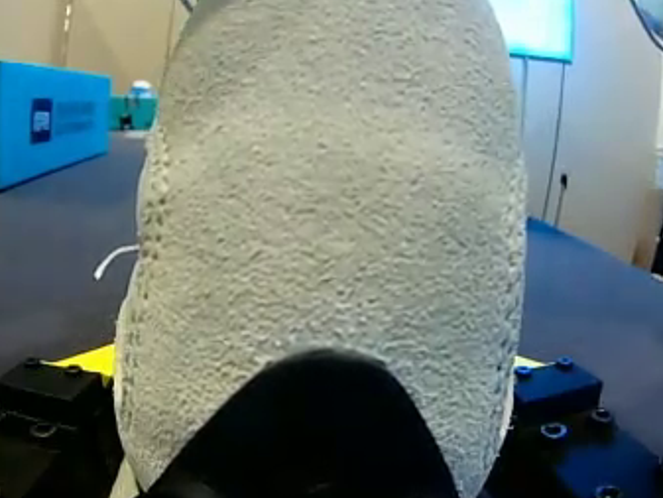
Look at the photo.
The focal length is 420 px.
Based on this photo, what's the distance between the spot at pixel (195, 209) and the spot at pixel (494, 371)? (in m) 0.064 m
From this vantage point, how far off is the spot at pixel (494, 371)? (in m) 0.074 m
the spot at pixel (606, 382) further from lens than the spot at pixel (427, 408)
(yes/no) Yes
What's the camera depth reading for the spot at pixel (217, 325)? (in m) 0.069 m
